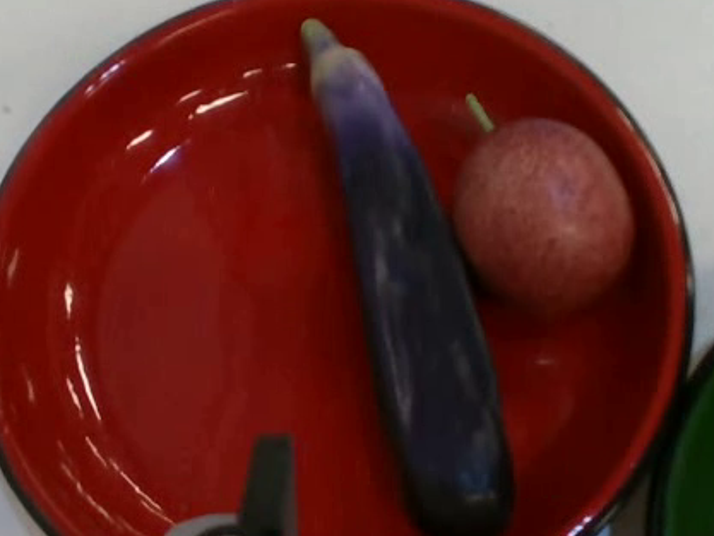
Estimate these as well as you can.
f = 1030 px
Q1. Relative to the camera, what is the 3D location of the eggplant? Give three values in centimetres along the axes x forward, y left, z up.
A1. 33.4, -2.7, -1.1

